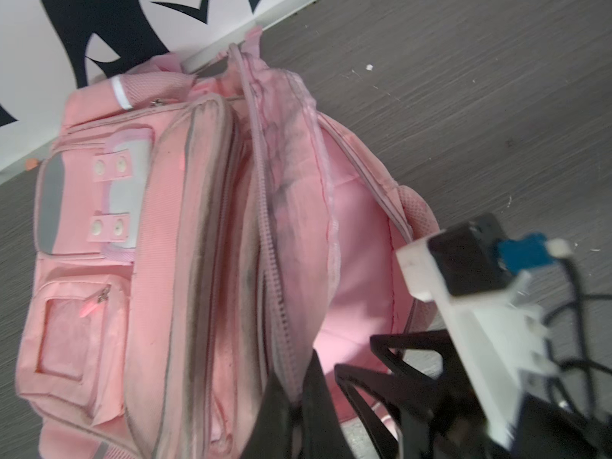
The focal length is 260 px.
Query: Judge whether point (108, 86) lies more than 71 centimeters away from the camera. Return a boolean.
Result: false
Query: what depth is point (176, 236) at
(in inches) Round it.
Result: approximately 7 inches
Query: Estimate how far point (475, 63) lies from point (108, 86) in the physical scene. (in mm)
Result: approximately 438 millimeters
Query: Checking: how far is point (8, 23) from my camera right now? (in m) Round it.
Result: approximately 0.24 meters
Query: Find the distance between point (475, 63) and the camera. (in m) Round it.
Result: approximately 0.31 meters
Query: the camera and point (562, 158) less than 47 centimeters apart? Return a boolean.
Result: true
